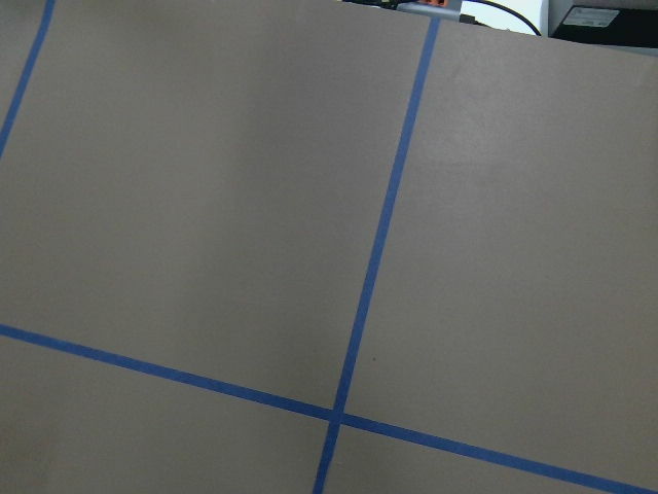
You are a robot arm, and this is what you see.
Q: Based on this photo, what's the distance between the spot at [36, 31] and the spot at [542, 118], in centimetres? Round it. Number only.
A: 53
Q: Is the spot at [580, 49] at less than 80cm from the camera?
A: Yes
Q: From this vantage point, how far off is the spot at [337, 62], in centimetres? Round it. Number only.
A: 48
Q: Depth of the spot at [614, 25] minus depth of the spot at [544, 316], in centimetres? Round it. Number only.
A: 9
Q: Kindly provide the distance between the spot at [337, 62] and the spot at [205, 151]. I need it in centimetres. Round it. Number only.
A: 16
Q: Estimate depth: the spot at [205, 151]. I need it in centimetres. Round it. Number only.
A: 47
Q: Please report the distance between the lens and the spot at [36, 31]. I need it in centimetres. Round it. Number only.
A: 50
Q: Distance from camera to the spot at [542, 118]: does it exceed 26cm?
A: Yes
